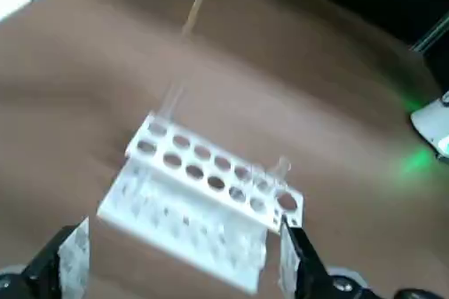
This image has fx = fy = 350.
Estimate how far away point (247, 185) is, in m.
0.423
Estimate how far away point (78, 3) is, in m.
0.688
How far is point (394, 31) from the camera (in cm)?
143.8
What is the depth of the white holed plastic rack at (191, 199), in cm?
49.4
